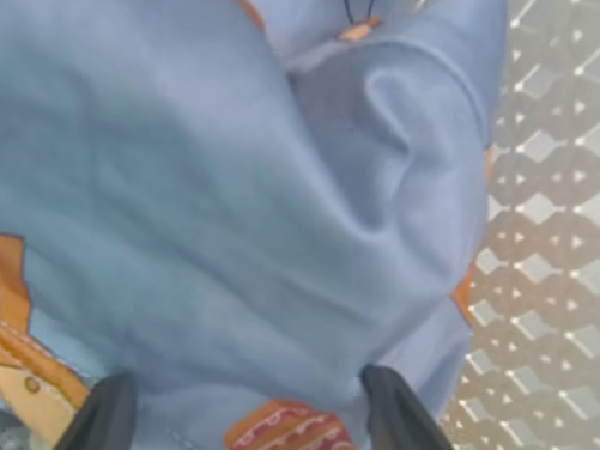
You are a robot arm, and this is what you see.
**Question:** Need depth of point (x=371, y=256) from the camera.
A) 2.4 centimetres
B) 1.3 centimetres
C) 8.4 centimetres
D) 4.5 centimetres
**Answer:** C)

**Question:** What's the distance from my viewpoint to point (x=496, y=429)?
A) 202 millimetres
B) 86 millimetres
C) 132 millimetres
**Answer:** C)

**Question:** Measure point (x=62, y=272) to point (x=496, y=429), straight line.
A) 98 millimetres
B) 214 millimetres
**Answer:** A)

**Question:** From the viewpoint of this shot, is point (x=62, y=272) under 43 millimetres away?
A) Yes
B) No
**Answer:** B)

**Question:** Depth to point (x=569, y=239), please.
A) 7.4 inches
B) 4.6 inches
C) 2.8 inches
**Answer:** B)

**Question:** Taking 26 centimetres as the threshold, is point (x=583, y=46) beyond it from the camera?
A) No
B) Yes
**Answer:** A)

